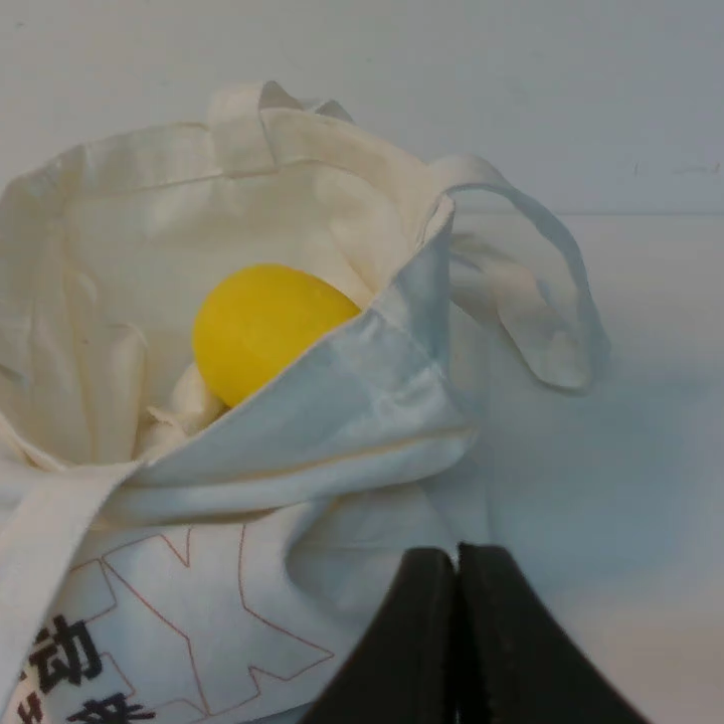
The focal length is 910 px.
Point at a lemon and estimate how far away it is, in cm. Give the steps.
Location: (270, 310)
Opposite edges: (198, 368), (316, 277)
Apparent size = √((316 - 198)² + (368 - 277)²) = 149 px
Real size ≈ 6.1 cm
Distance from the camera = focal length · real size / apparent size = 910 · 6.1 / 149 = 37.3 cm
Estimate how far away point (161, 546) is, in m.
0.188
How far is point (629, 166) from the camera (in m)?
0.518
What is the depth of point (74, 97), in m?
0.499
